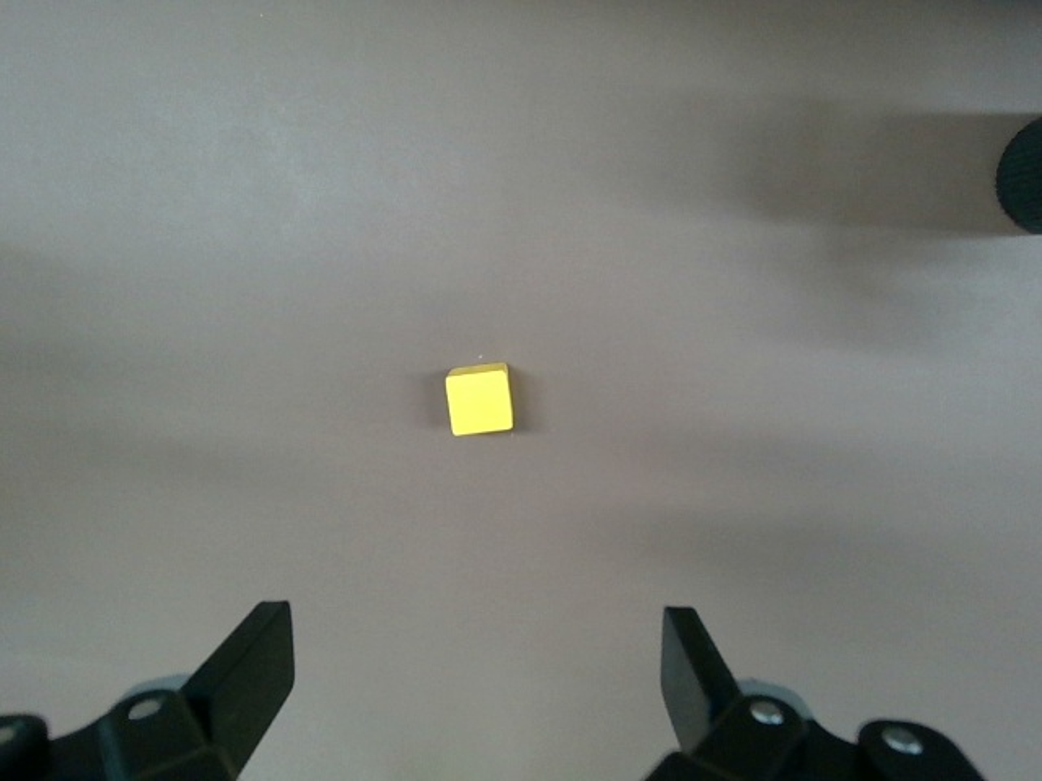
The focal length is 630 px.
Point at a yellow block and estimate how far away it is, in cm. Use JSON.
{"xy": [476, 389], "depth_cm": 51.0}
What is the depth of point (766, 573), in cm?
58.5
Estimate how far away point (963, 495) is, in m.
0.57
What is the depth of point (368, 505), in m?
0.58
